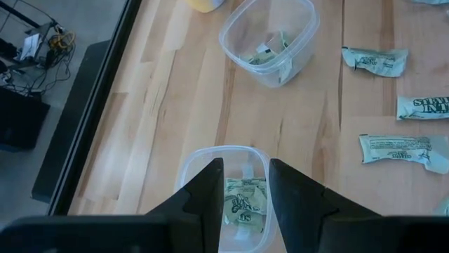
[request] Quick check: fingertips to the pale green-and-white paper wrapper located at (417, 108), along the approach axis, how far?
(A) 7.7 cm
(B) 2.3 cm
(C) 4.2 cm
[reply] A
[request] The green-and-white packet located at (384, 63): lateral and vertical shift needed to align the TCP?
(A) left 13.2 cm, then down 4.1 cm
(B) right 13.2 cm, then down 4.1 cm
(C) left 13.2 cm, then up 4.1 cm
(D) right 13.2 cm, then up 4.1 cm
[reply] D
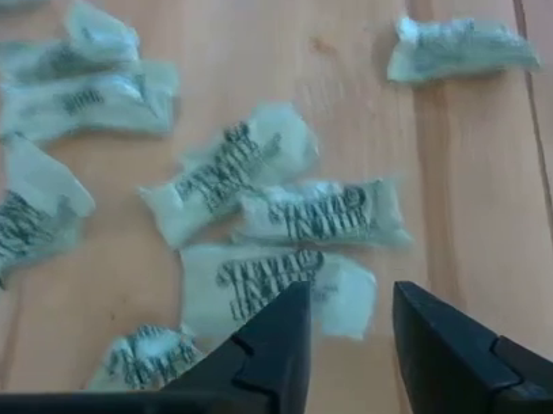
[request] Quick check: fingertips to the pale green-and-white wrapper located at (235, 274), along the approach axis, how far?
(A) 4.9 cm
(B) 2.8 cm
[reply] B
[request] The pinched packet located at (465, 46): lateral and vertical shift needed to align the TCP?
(A) left 4.1 cm, then down 6.1 cm
(B) right 4.1 cm, then down 6.1 cm
(C) left 4.1 cm, then up 6.1 cm
(D) right 4.1 cm, then up 6.1 cm
[reply] D
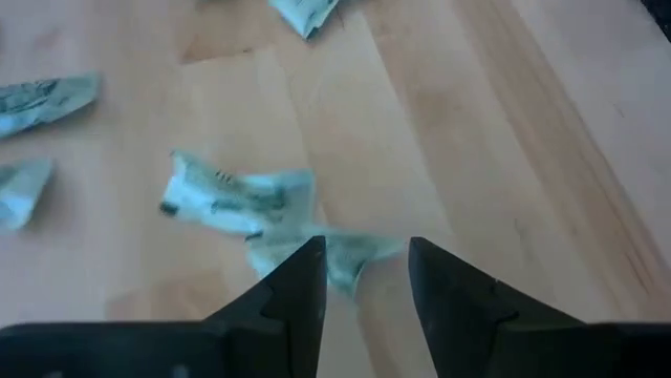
[request] Quick check: fingertips to the pale green-and-white paper wrapper located at (24, 174), along the approach axis, how far?
(A) 4.9 cm
(B) 1.5 cm
(C) 2.7 cm
(D) 8.7 cm
[reply] C
[request] The green-and-white packet located at (36, 103): lateral and vertical shift needed to align the TCP?
(A) right 12.9 cm, then down 4.3 cm
(B) left 12.9 cm, then down 4.3 cm
(C) right 12.9 cm, then up 4.3 cm
(D) left 12.9 cm, then up 4.3 cm
[reply] D
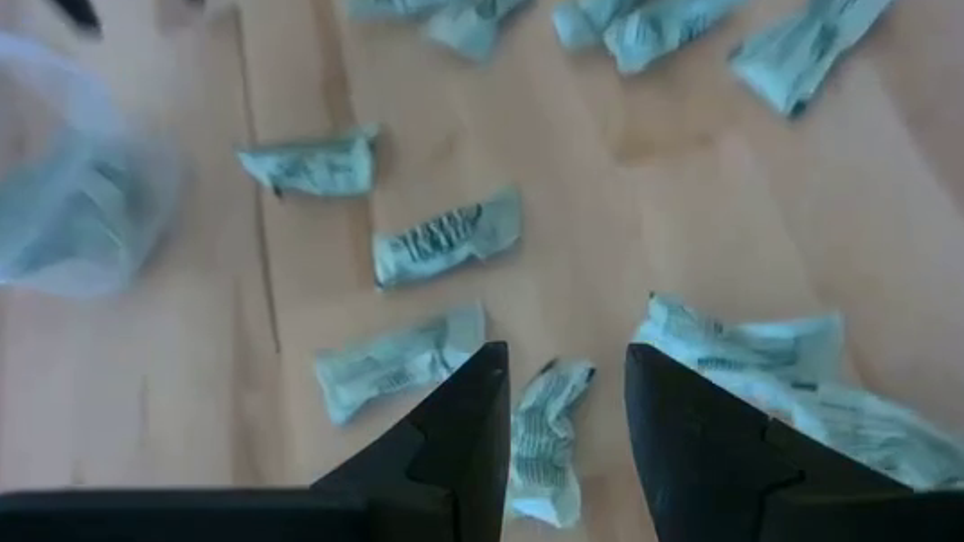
[request] Quick check: fingertips to the pale green-and-white paper wrapper located at (544, 496), along the approach axis, how far?
(A) 3.6 cm
(B) 18.4 cm
(C) 6.2 cm
(D) 10.7 cm
[reply] A
[request] The pale green-and-white paper wrapper located at (544, 496): lateral and vertical shift needed to align the TCP?
(A) left 0.2 cm, then up 6.2 cm
(B) left 0.2 cm, then down 6.2 cm
[reply] B
